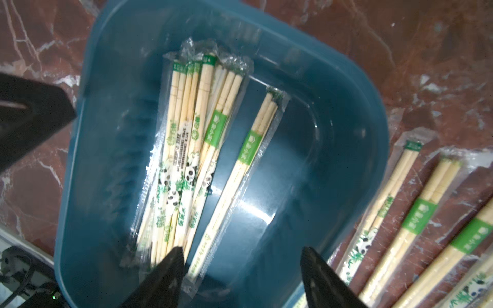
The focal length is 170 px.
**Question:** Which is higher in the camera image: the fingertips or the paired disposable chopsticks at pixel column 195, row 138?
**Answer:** The paired disposable chopsticks at pixel column 195, row 138

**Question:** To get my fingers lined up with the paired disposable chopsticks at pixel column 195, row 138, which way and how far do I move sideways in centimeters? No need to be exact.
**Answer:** Left 4 cm

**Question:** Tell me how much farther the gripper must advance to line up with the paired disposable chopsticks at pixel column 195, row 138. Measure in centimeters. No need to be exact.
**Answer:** 7 cm

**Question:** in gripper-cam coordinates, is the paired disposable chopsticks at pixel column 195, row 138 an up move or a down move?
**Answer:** Up

